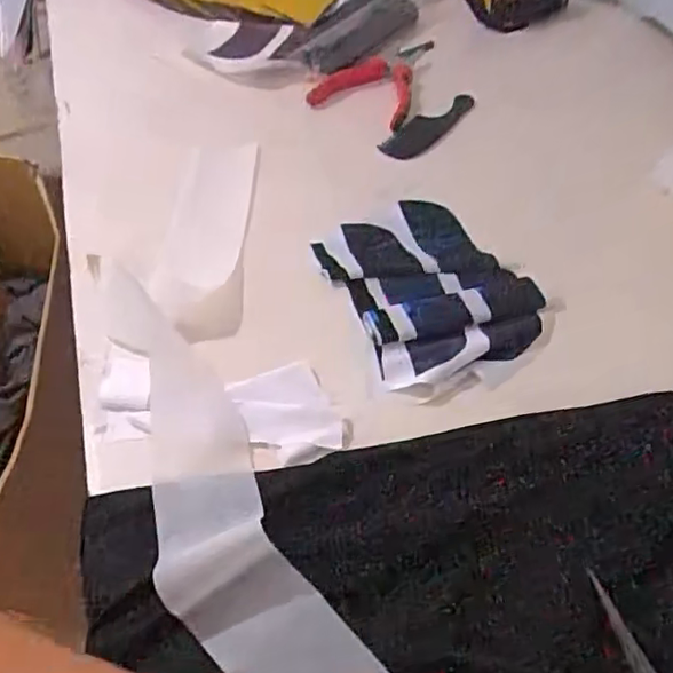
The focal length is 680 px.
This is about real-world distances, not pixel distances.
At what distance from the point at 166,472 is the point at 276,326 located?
15.1 cm

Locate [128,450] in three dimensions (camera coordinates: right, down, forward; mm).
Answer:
(-140, 77, 460)

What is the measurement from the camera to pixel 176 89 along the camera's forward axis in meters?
0.907

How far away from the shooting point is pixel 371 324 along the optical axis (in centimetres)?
53.8

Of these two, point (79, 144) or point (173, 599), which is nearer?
point (173, 599)

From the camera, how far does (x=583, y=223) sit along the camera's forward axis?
2.455 ft

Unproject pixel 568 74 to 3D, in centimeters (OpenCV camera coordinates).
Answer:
(34.7, -39.2, 101.9)

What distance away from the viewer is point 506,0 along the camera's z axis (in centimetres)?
101.3

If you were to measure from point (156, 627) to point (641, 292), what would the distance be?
49.0 centimetres

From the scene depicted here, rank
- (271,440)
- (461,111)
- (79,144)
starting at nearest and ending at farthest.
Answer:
(271,440)
(461,111)
(79,144)

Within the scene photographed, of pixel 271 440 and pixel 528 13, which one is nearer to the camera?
pixel 271 440

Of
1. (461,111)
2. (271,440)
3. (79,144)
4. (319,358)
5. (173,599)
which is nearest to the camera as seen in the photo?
(173,599)

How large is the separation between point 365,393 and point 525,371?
130mm

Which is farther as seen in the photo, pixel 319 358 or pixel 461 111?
pixel 461 111

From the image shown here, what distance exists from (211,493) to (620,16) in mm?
961

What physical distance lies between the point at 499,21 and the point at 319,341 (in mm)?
716

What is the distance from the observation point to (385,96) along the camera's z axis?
820 millimetres

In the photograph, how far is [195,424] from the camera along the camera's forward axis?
1.544ft

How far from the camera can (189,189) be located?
109.1 cm

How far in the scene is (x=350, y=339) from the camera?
0.529 meters

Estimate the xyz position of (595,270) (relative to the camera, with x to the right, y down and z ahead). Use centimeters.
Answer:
(24.9, -6.3, 65.4)

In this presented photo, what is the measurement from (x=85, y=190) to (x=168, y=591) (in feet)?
3.170

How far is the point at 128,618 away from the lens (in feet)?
1.315
